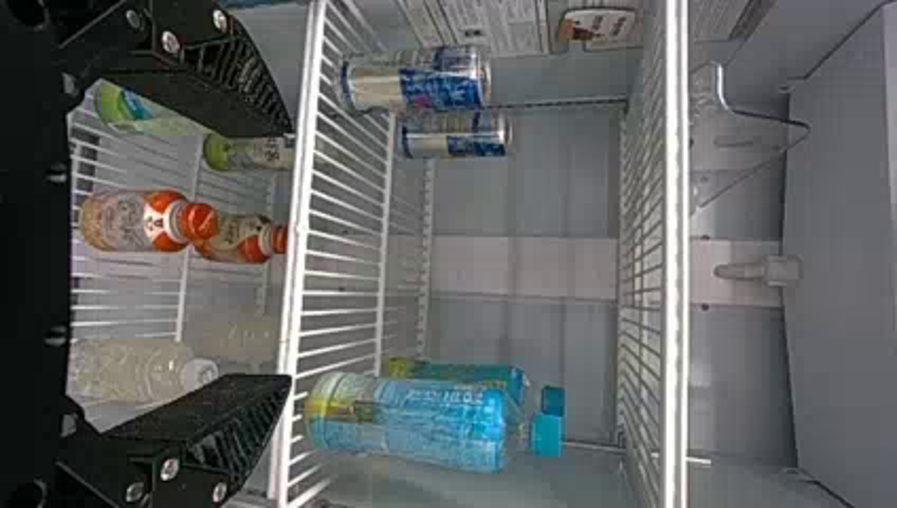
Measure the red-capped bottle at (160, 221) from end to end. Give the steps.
Physical size: about 13.8 cm
Edge pixels: (81, 221), (216, 221)
Size in pixels = 216 - 81 = 135 px
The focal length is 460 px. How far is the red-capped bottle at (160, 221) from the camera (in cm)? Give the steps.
Depth = focal length * physical size / size in pixels = 460 * 13.8 / 135 = 47.0 cm
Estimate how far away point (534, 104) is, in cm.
65.2
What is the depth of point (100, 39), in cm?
9.9
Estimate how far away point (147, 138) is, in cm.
57.8
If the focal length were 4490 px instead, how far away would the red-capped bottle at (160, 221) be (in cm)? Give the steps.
Depth = focal length * physical size / size in pixels = 4490 * 13.8 / 135 = 459.0 cm
